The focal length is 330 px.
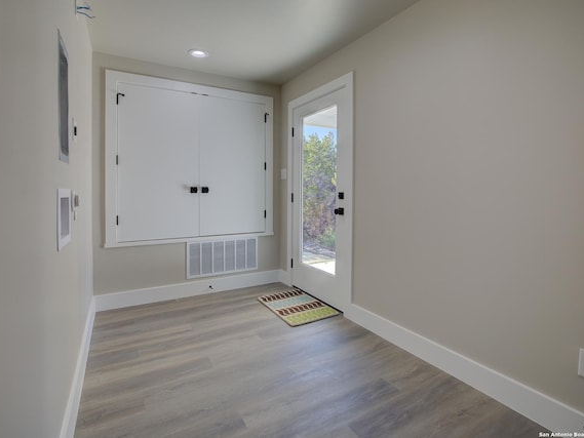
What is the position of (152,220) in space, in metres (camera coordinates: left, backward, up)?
(1.38, -3.34, -0.01)

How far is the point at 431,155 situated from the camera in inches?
84.2

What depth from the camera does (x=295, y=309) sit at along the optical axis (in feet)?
10.3

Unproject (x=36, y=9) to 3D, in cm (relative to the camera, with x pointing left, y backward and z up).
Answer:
(82, -109, 67)

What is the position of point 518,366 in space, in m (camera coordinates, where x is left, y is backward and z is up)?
(-1.18, -1.72, -0.77)

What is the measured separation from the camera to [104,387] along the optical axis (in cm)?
194

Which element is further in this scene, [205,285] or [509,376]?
[205,285]

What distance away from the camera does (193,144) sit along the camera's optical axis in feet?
11.4

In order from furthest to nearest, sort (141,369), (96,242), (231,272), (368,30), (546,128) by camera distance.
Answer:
1. (231,272)
2. (96,242)
3. (368,30)
4. (141,369)
5. (546,128)

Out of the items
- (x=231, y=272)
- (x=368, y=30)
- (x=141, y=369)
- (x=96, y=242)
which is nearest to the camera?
(x=141, y=369)

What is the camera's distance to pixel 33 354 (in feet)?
3.28

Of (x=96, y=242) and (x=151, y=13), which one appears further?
(x=96, y=242)

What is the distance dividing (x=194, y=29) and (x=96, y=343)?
2471 mm

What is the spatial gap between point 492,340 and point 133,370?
2138 millimetres

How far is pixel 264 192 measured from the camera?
12.9 ft

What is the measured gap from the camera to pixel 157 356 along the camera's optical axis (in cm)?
230

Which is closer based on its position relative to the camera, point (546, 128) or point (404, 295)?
point (546, 128)

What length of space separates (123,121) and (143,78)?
0.46 m

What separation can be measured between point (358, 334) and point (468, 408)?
0.97m

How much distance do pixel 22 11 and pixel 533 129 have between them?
206 centimetres

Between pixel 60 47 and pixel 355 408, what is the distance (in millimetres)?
2218

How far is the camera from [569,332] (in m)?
1.53

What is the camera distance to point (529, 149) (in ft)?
5.41
